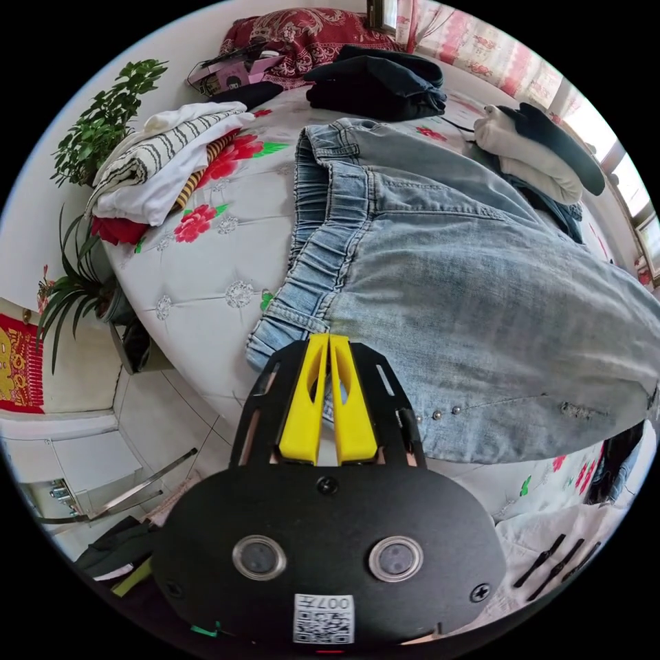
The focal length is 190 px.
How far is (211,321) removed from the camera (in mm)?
167

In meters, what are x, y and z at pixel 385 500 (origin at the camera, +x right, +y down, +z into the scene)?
(0.015, 0.046, 0.041)

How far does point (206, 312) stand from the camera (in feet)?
0.559

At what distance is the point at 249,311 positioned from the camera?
0.558 ft

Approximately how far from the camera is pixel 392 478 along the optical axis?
0.047 meters

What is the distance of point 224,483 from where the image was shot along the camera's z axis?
43mm

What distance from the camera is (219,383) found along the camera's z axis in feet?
0.518

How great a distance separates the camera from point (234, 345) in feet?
0.536

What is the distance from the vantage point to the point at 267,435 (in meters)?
0.063

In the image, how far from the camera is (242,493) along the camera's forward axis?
0.134ft
